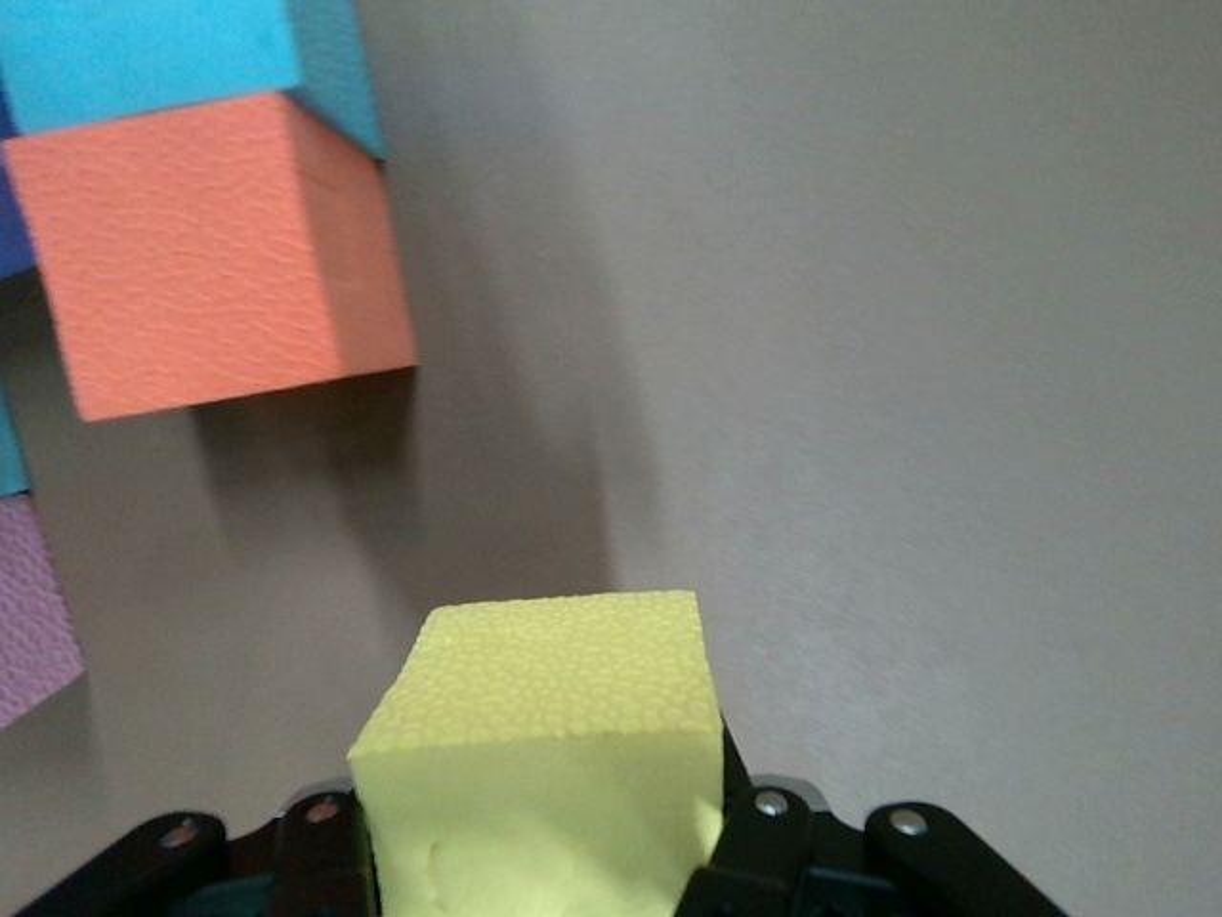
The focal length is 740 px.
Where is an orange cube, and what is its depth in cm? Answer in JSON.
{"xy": [214, 239], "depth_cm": 15.3}
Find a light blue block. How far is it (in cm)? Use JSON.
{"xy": [83, 62], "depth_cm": 15.0}
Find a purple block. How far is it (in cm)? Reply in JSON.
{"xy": [41, 654], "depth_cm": 21.6}
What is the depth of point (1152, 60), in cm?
20.7
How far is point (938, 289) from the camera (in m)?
0.22
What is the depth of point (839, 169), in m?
0.21
